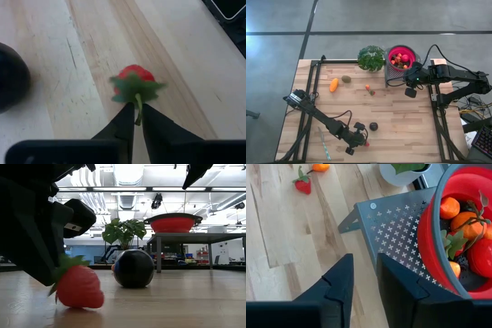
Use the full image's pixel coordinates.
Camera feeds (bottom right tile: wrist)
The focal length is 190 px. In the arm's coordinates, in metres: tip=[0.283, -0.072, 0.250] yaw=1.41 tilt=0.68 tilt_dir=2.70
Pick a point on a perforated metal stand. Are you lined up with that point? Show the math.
Perforated metal stand: pixel (392, 229)
Going straight down, the gripper lands at: (325, 279)
Gap right in the picture: about 0.078 m
Gap up in the picture: about 0.065 m
Picture right, in the arm's axes = (cos(yaw), sin(yaw)) = (cos(1.41), sin(1.41)) = (0.160, 0.987)
Picture up, in the arm's axes = (-sin(yaw), cos(yaw)) = (-0.987, 0.160)
Move = gap right * picture right + gap up * picture up = 0.078 * (0.160, 0.987) + 0.065 * (-0.987, 0.160) = (-0.052, 0.087) m
New position = tip + move = (0.283, -0.072) + (-0.052, 0.087) = (0.231, 0.015) m
Length of the move = sqrt((-0.052)^2 + 0.087^2) = 0.101 m
Lined up (within 0.02 m)? 0.101 >= 0.02, so no
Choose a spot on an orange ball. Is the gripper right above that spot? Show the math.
Orange ball: pixel (321, 164)
Going straight down, the gripper lands at: (325, 279)
Gap right in the picture: about -0.022 m
Gap up in the picture: about 0.227 m
Picture right, in the arm's axes = (cos(yaw), sin(yaw)) = (cos(1.41), sin(1.41)) = (0.160, 0.987)
Picture up, in the arm's axes = (-sin(yaw), cos(yaw)) = (-0.987, 0.160)
Move = gap right * picture right + gap up * picture up = -0.022 * (0.160, 0.987) + 0.227 * (-0.987, 0.160) = (-0.228, 0.015) m
New position = tip + move = (0.283, -0.072) + (-0.228, 0.015) = (0.055, -0.057) m
Length of the move = sqrt((-0.228)^2 + 0.015^2) = 0.228 m
Lined up (within 0.02 m)? 0.228 >= 0.02, so no
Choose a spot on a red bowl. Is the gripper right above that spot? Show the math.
Red bowl: pixel (439, 252)
Going straight down, the gripper lands at: (325, 279)
Gap right in the picture: about 0.089 m
Gap up in the picture: about 0.020 m
Picture right, in the arm's axes = (cos(yaw), sin(yaw)) = (cos(1.41), sin(1.41)) = (0.160, 0.987)
Picture up, in the arm's axes = (-sin(yaw), cos(yaw)) = (-0.987, 0.160)
Move = gap right * picture right + gap up * picture up = 0.089 * (0.160, 0.987) + 0.020 * (-0.987, 0.160) = (-0.006, 0.091) m
New position = tip + move = (0.283, -0.072) + (-0.006, 0.091) = (0.277, 0.019) m
Length of the move = sqrt((-0.006)^2 + 0.091^2) = 0.091 m
Lined up (within 0.02 m)? 0.091 >= 0.02, so no
